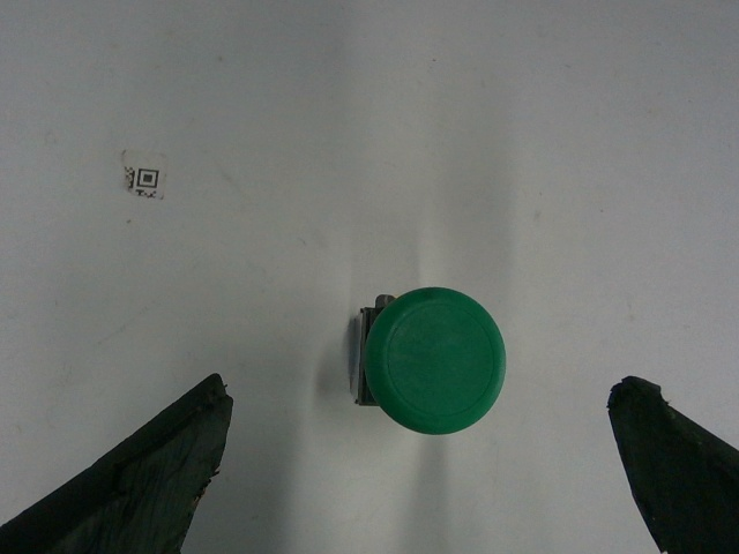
Operator: How much reach is still needed along the approach axis to get level with the green button in metres?
Robot: ~0.015 metres.
Operator: What is the depth gap between the gripper fingertips and the small printed square marker, along the approach direction only in metres?
Robot: ~0.106 metres.
Operator: Where do I need to move, side to side and up and down, to be pointing at the small printed square marker in metres?
Robot: 0.104 metres left, 0.015 metres up.
Operator: How far is the green button displaced sideways from the gripper fingers in metres?
Robot: 0.006 metres right.
